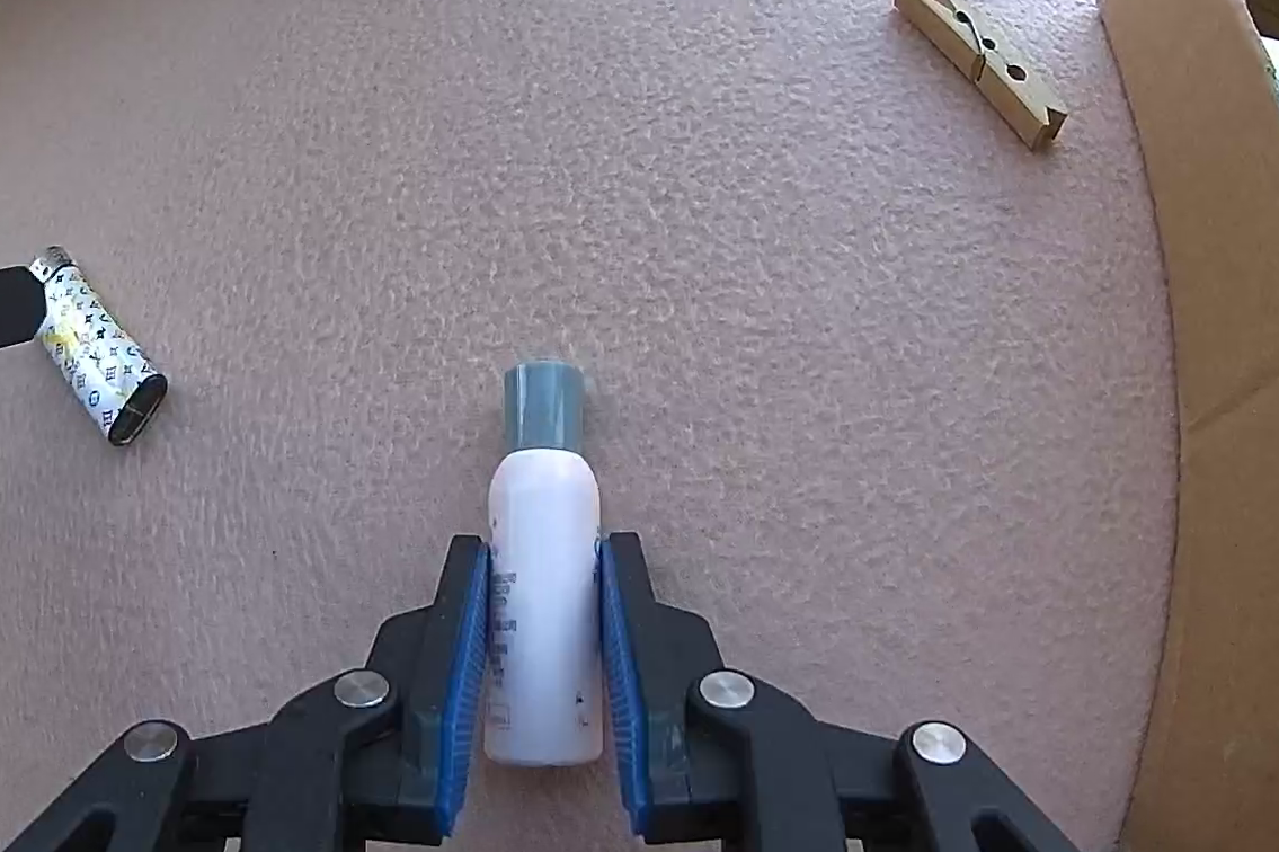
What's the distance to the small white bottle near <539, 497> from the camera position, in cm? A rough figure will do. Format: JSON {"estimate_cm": 11}
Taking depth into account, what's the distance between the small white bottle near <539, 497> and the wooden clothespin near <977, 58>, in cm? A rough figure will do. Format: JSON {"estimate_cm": 15}
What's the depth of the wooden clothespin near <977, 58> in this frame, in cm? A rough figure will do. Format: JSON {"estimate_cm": 14}
